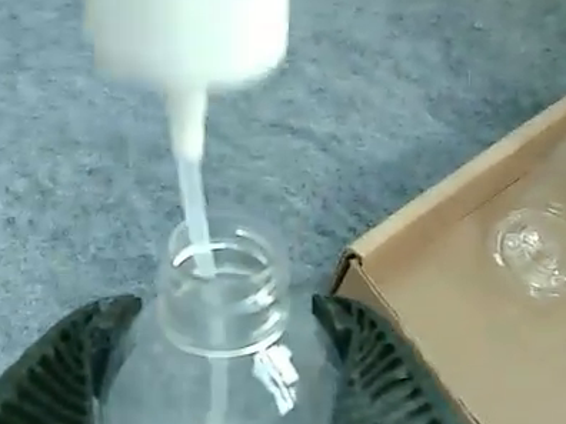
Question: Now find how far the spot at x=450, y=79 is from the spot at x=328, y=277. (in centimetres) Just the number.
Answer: 11.1

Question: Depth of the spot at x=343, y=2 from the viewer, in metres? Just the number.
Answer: 0.296

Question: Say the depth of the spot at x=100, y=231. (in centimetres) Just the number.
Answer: 22.7

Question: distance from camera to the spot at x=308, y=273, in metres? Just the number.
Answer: 0.229

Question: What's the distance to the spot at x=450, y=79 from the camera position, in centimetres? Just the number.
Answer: 28.1

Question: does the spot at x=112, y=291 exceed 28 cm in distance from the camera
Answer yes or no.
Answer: No

